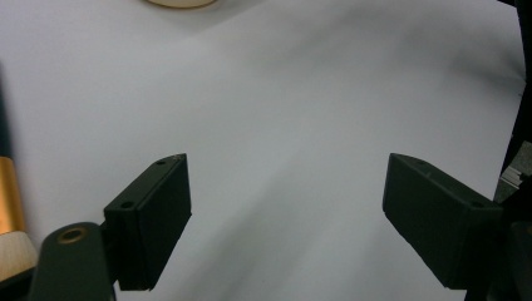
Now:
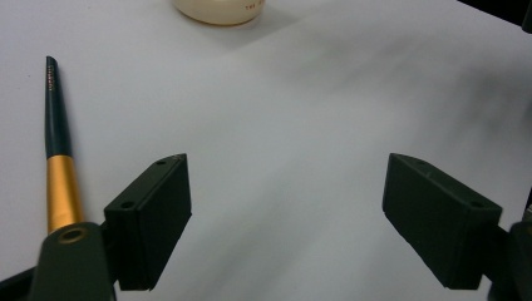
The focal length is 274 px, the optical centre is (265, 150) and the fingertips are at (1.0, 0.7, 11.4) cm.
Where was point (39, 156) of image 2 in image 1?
out of view
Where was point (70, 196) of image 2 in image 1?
[8, 201]
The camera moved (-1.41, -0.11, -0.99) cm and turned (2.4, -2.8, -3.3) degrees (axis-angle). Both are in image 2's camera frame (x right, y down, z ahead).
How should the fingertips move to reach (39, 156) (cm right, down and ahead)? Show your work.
Same point in image 1: out of view, so can't triangulate
Depth by eye ≈ 16.3 cm
Right of the camera ≈ -13.7 cm
Down from the camera ≈ 0.3 cm
Offset = (right, down, depth) − fingertips = (-13.7, 0.3, 16.3) − (1.0, 0.7, 11.4) = (-14.7, -0.4, 4.9) cm
Between the fingers? no
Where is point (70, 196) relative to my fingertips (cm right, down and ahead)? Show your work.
Same point in image 1: (8, 201)
Lens distortion: small
With the camera's turn undone = (8, 201) rotated by (-2.4, 2.8, 3.3) degrees = (28, 196)
Disparity in x = 28 − 70 = -42 px
Pixels from centre = 28 − 265 = -237 px
Depth = (focal length × move right − pixels from centre × move ahead) / disparity = (274 × (-1.41) − (-237) × (-0.99)) / (-42) = (-386.34 − 234.63) / (-42) = -620.97 / (-42) = 14.8 cm
Right of the camera ≈ -10.7 cm
Down from the camera ≈ 2.5 cm
Offset = (right, down, depth) − fingertips = (-10.7, 2.5, 14.8) − (1.0, 0.7, 11.4) = (-11.7, 1.8, 3.4) cm
Between the fingers? no
